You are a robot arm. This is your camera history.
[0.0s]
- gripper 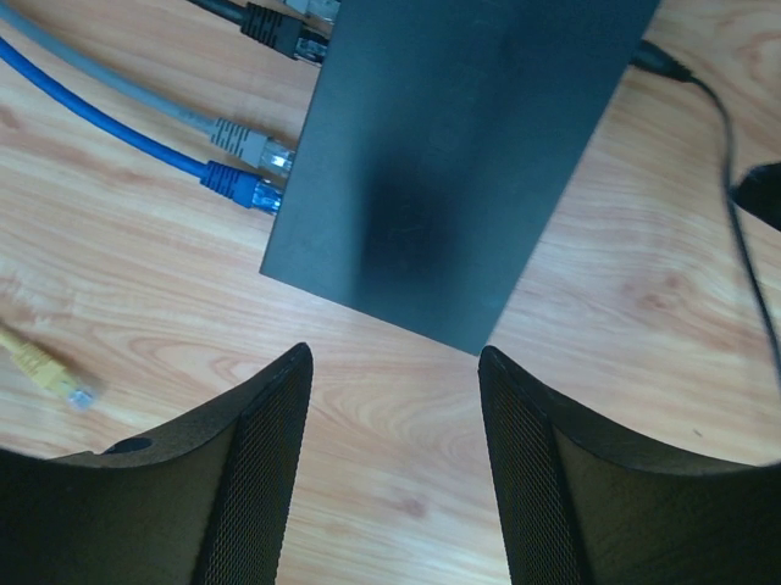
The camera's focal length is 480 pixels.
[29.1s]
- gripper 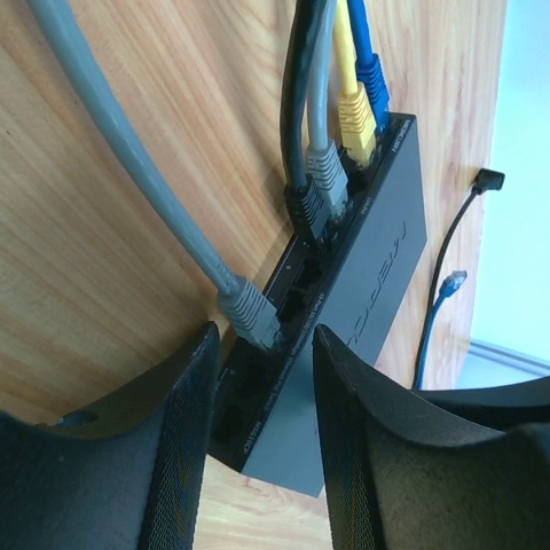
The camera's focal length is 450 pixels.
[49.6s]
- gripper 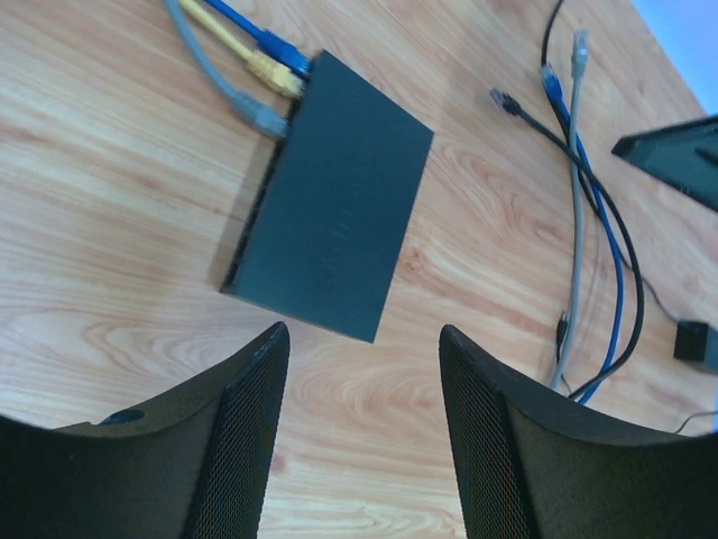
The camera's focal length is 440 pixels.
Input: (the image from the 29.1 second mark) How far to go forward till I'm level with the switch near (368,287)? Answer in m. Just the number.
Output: 0.045
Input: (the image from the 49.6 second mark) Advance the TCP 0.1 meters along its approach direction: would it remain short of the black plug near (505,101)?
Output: yes
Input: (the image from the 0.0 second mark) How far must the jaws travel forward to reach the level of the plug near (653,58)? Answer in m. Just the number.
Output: 0.092
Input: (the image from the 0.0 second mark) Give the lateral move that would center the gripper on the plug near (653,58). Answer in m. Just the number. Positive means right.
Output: 0.091
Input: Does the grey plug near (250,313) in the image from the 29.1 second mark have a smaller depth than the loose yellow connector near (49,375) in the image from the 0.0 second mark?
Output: yes
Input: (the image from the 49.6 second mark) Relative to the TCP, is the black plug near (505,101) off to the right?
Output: yes
